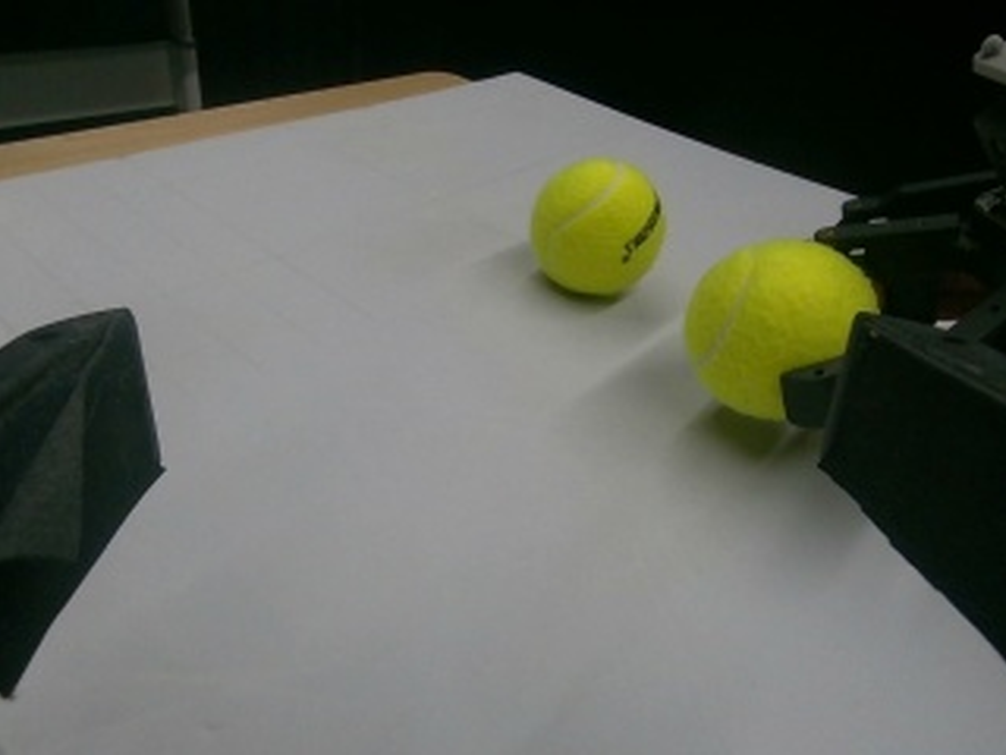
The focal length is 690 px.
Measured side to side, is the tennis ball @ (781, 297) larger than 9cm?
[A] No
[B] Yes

[A]

